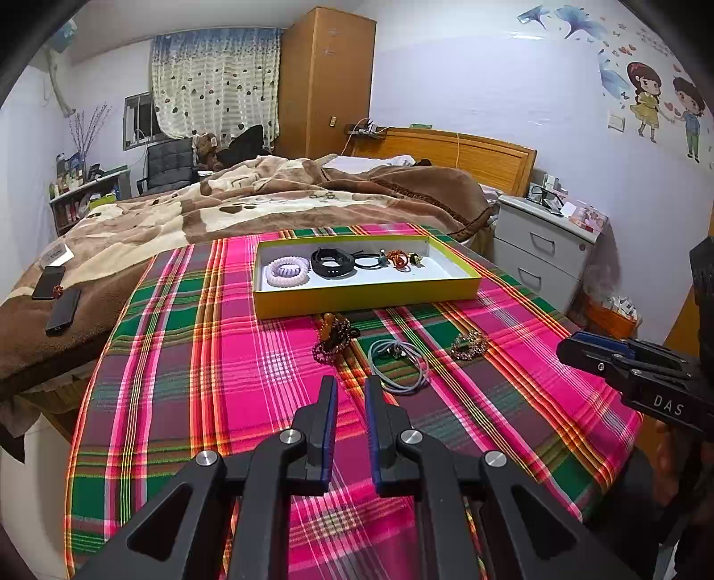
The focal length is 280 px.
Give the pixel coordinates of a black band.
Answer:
(334, 262)

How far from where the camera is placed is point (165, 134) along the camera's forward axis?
1600 mm

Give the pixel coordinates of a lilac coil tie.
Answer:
(288, 271)

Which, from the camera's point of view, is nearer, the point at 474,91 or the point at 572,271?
the point at 572,271

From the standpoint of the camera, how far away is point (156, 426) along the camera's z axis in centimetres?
15.7

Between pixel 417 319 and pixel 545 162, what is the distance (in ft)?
4.40

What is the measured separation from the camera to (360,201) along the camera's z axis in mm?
1001

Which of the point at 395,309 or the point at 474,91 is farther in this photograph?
the point at 474,91

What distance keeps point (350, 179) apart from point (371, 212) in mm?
535

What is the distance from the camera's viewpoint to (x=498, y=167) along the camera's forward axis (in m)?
1.12

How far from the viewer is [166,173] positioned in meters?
1.75

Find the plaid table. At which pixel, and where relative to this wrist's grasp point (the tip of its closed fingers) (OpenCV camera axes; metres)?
(277, 370), offset (-0.065, 0.015, 0.093)

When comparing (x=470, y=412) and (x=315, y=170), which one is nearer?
(x=470, y=412)

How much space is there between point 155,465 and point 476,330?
1.090 feet

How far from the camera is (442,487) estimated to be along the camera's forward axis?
0.181 feet

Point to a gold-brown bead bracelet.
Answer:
(469, 345)

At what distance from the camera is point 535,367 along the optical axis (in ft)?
0.79

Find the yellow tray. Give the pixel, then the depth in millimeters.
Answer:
[366, 297], 297 millimeters

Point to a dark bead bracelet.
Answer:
(331, 340)

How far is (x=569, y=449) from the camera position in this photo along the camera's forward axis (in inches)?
6.16

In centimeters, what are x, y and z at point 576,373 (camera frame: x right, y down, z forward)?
(25.7, 7.0, 23.4)

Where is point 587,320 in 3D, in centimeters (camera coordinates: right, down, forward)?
(98.9, 3.6, 85.1)

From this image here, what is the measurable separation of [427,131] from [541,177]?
78.2 centimetres
